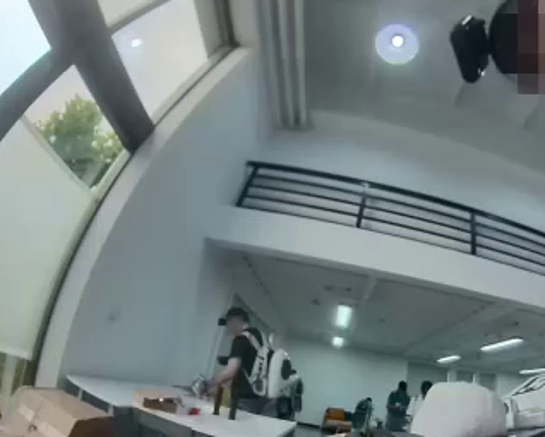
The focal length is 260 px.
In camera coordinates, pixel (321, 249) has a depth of 2.8 m.
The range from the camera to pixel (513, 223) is 2.7 m.
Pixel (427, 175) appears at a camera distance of 3.4 m.
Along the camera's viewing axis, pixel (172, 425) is 1.1 m out.
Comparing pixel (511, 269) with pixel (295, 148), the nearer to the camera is pixel (511, 269).
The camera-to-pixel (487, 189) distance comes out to 3.1 m.
